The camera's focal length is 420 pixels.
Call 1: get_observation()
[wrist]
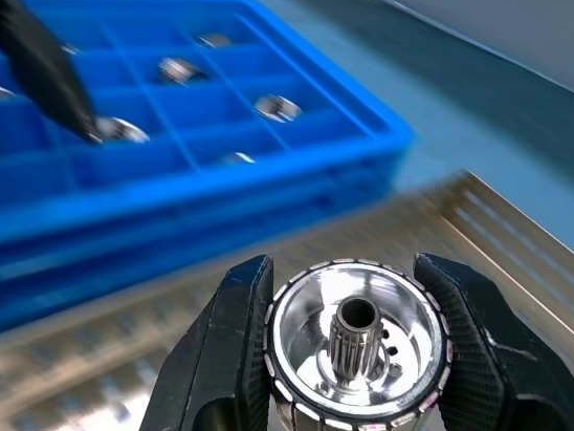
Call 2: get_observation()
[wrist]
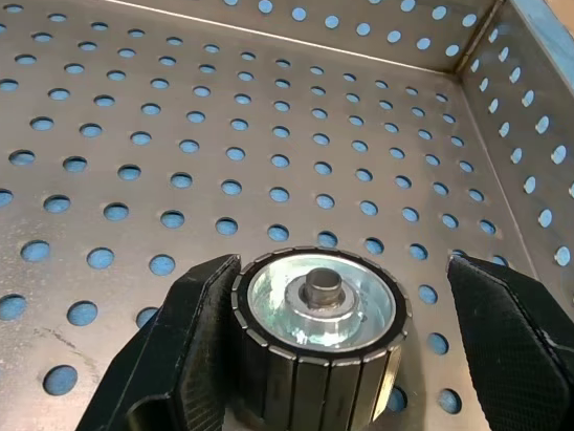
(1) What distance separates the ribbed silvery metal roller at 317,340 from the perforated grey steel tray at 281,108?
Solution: ~4.2 inches.
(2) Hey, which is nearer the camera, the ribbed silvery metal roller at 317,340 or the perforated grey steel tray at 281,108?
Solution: The ribbed silvery metal roller.
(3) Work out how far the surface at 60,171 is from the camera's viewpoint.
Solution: ~4.8 inches.
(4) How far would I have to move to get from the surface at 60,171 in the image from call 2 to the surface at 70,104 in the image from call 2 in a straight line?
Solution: ~1.2 inches.
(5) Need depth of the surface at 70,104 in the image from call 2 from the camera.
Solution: ~5.5 inches.
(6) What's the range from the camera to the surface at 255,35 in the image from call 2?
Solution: ~7.6 inches.
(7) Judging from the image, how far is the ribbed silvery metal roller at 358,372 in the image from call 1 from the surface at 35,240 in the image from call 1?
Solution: ~5.4 inches.
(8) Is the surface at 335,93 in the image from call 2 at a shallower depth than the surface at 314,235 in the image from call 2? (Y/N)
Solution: N.
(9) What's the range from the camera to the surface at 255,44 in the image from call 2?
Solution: ~7.4 inches.
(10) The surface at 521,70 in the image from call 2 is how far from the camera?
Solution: ~6.6 inches.
